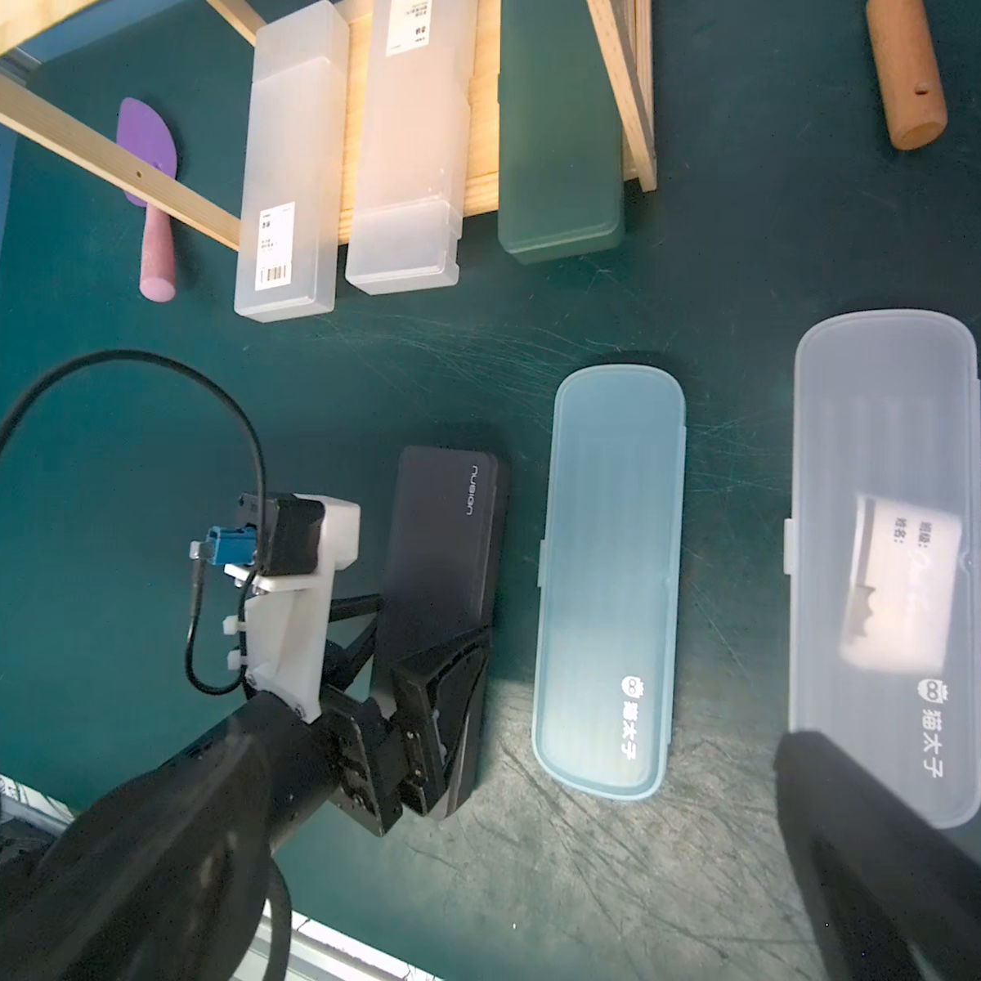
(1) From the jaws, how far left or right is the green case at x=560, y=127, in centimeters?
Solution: right 2.7 cm
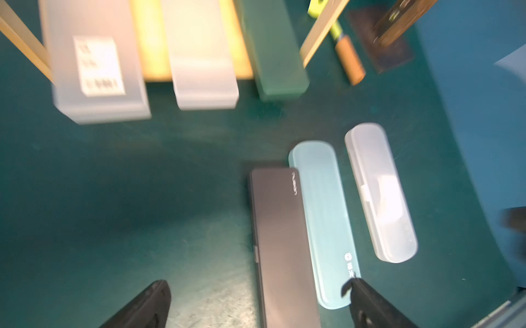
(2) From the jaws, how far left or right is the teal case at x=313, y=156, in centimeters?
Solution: right 7.8 cm
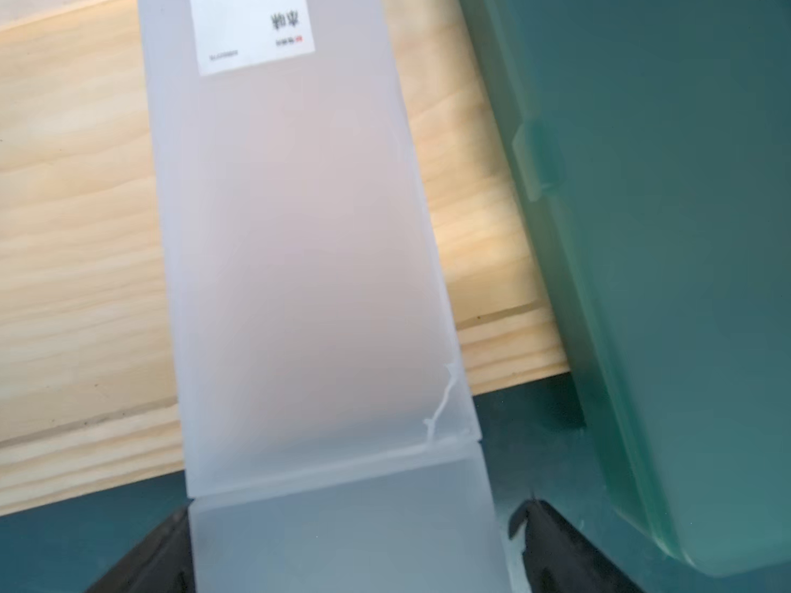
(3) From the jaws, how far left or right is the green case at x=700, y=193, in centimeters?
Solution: right 9.1 cm
